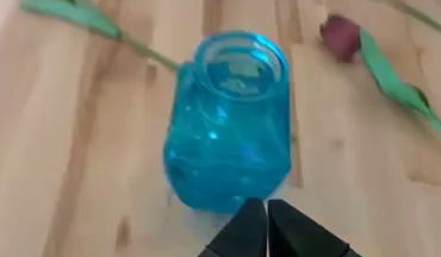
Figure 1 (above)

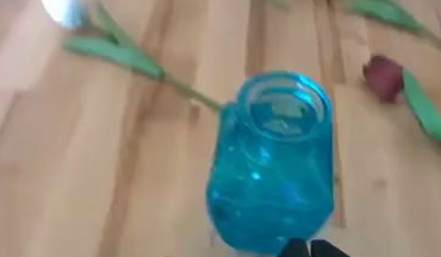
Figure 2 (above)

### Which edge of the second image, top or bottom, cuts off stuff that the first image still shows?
bottom

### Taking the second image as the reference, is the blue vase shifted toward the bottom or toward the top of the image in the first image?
toward the top

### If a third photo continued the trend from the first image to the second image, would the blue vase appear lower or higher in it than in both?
lower

